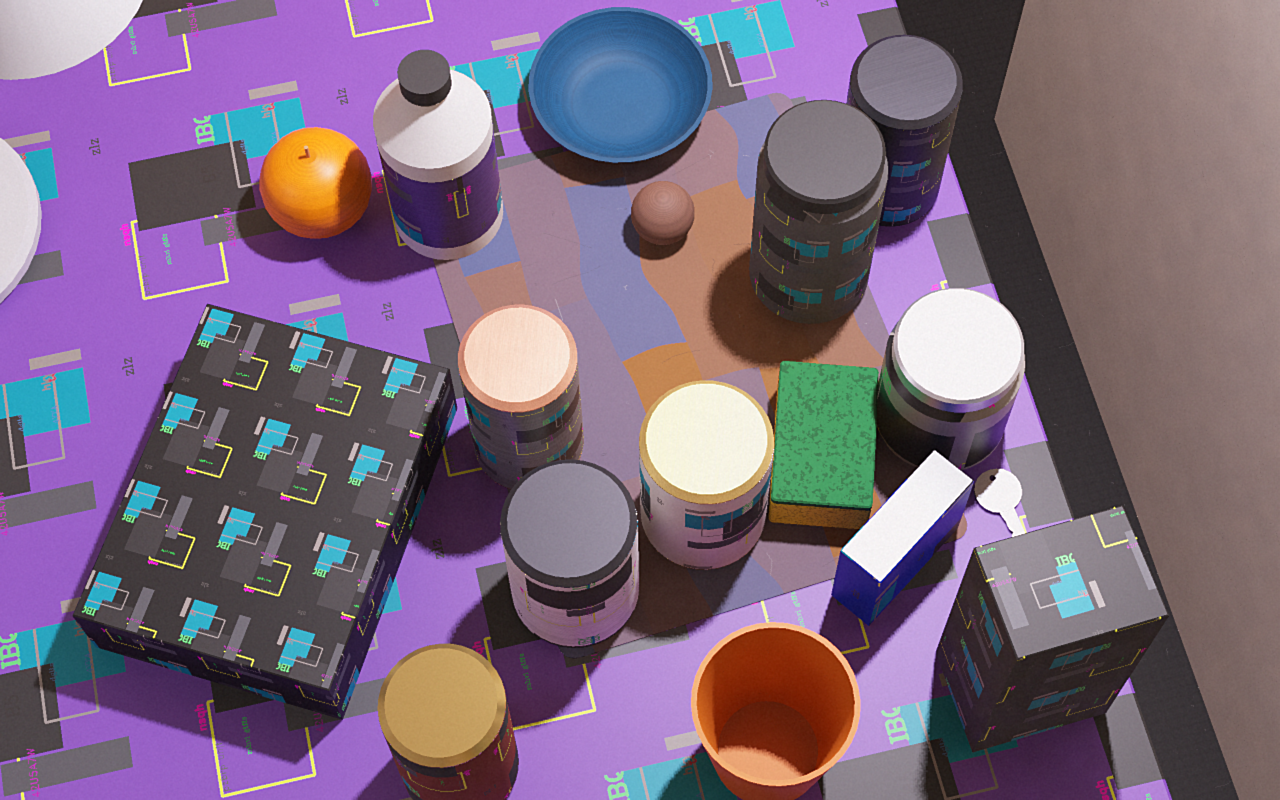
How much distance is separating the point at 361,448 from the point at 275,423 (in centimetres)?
5.3

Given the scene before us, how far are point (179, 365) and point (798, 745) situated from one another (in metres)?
0.443

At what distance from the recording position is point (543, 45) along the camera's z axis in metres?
1.388

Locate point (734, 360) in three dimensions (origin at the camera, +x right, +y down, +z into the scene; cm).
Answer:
(5.8, -2.4, 132.2)

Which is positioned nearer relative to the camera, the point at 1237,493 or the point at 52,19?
the point at 52,19

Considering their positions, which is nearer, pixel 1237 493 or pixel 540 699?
pixel 540 699

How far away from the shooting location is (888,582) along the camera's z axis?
1.203 m

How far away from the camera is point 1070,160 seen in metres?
2.107

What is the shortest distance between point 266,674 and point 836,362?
0.392 meters

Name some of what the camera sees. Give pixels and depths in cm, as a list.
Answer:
- can (521, 391): 118.0 cm

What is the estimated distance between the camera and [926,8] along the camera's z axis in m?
2.398

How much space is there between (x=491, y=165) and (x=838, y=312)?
229 mm

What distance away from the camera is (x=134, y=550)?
47.77 inches

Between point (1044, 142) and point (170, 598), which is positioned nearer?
point (170, 598)

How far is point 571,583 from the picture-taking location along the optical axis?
1148 mm

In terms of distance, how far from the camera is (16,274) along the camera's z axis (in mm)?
1338

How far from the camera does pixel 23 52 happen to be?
1079 mm

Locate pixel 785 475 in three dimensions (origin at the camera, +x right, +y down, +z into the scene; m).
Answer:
(0.084, 0.044, 1.250)
